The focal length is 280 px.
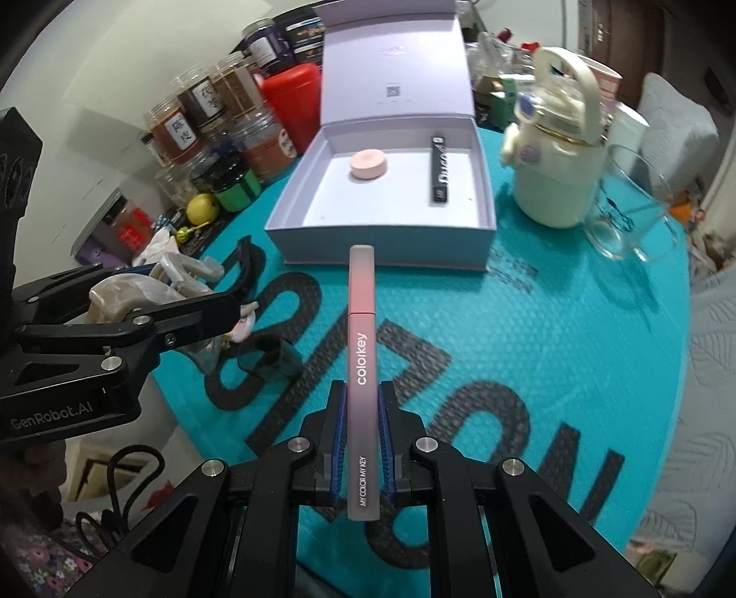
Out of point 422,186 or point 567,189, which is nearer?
point 567,189

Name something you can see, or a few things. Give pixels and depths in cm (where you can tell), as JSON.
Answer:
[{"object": "glass mug", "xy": [630, 207]}, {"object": "pink lip gloss tube", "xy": [362, 350], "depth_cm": 12.3}, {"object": "clip", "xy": [133, 290], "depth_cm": 8.2}, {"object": "open lilac box", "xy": [381, 254]}]

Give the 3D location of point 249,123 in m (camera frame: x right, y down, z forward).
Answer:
(-0.167, -0.281, 0.326)

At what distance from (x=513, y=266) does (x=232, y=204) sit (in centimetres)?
39.5

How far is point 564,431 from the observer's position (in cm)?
17.6

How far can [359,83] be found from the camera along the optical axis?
31.8cm

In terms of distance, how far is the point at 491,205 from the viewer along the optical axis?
22.1 centimetres

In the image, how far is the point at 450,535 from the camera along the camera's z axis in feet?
0.147

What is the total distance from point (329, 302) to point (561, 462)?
0.263 meters

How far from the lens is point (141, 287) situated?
8.6cm

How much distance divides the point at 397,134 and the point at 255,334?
1.090 feet

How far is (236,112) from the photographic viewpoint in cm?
31.3

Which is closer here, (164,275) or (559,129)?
(164,275)

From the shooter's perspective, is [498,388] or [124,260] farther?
[124,260]

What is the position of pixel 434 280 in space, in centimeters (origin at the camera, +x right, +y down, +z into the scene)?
(6.9, -3.2, 26.5)

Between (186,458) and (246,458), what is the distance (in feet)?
1.621

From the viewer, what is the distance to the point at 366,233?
249mm

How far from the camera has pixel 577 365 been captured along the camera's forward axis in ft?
0.641
